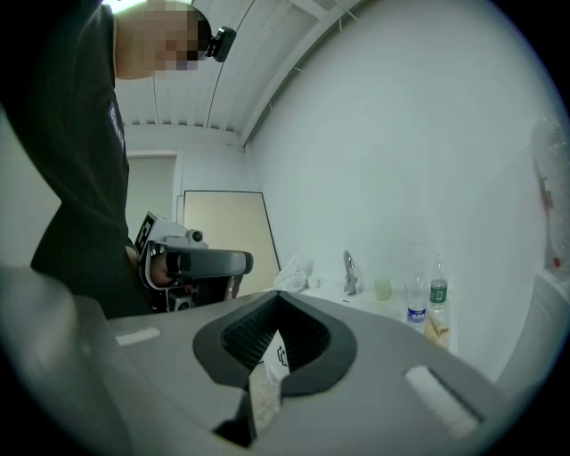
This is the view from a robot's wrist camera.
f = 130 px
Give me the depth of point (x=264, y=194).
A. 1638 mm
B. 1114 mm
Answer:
A
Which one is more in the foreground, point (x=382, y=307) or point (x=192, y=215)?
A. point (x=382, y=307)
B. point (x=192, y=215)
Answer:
A
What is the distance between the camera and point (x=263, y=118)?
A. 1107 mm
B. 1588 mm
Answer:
B
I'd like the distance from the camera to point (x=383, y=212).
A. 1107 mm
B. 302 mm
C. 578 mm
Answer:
C
